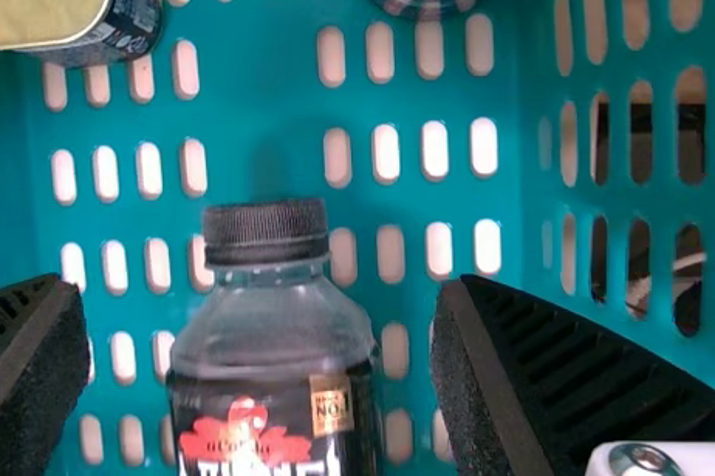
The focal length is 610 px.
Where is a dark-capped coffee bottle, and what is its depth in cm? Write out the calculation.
Location: (256, 450)
Edges: (171, 419), (374, 406)
Size in pixels = sqrt((374 - 171)^2 + (419 - 406)^2) = 203 px
Actual size: about 5.9 cm
Distance = focal length * actual size / size in pixels = 610 * 5.9 / 203 = 17.7 cm
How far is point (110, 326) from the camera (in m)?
0.243
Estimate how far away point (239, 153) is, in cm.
23.0
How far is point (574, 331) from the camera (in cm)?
10.0
